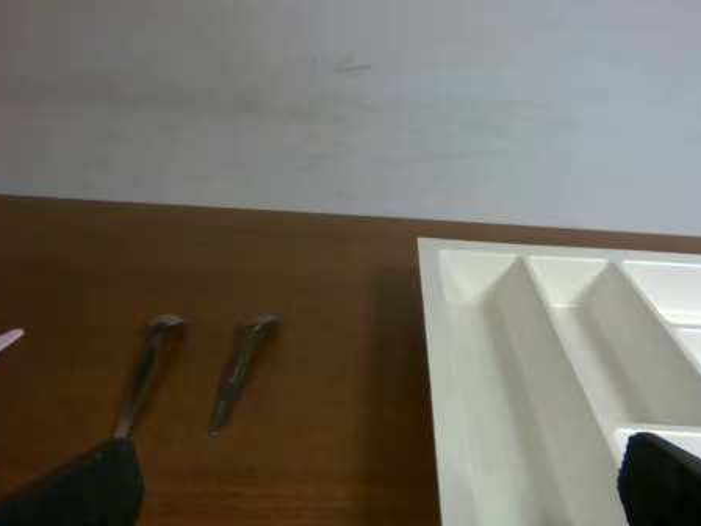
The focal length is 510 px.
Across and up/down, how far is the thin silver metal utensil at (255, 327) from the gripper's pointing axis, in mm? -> 106mm left / 142mm down.
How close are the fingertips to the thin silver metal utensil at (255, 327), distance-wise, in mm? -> Around 334mm.
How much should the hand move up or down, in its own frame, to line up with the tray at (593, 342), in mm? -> 162mm down.
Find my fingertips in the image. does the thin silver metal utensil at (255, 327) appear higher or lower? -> Higher.
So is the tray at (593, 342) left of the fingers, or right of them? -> Right.
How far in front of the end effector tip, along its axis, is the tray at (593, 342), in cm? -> Around 29.5cm.
